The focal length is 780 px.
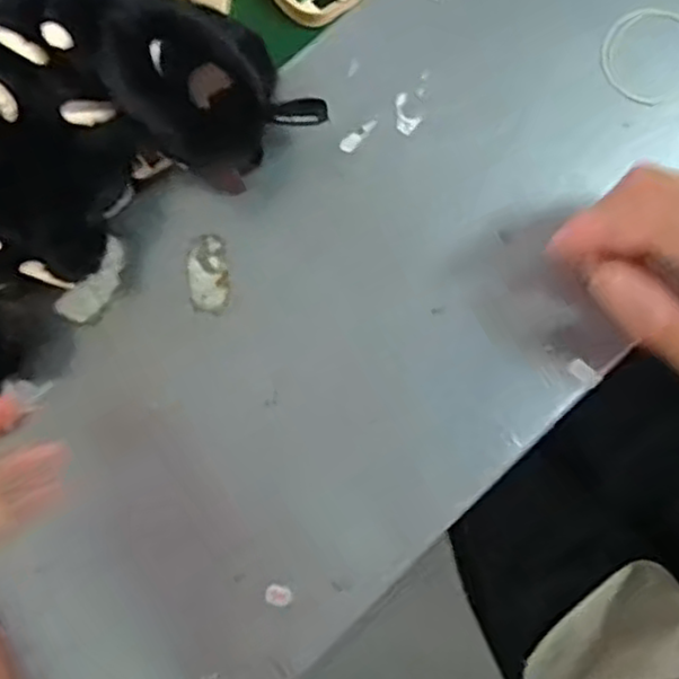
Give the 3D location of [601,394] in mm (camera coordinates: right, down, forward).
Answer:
(171, 32, 507)

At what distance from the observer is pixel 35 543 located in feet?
1.43

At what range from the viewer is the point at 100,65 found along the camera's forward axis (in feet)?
1.17

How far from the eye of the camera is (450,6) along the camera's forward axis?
0.41m

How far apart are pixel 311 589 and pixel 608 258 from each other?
0.23 m

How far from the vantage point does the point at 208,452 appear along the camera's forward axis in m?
0.44

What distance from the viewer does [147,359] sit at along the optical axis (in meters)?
0.44

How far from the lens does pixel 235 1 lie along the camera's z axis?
0.46 meters

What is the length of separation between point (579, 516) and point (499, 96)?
285 mm

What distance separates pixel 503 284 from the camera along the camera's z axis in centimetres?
40.8

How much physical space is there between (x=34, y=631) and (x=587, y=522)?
0.33 meters

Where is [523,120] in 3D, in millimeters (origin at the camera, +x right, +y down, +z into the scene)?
(103, -123, 412)

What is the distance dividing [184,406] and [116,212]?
0.384 ft

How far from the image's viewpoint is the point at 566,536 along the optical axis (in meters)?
0.54

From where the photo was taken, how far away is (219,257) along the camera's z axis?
1.396 ft

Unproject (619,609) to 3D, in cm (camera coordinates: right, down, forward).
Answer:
(17.4, 16.1, 50.5)

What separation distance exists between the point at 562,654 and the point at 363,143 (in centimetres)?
34.2
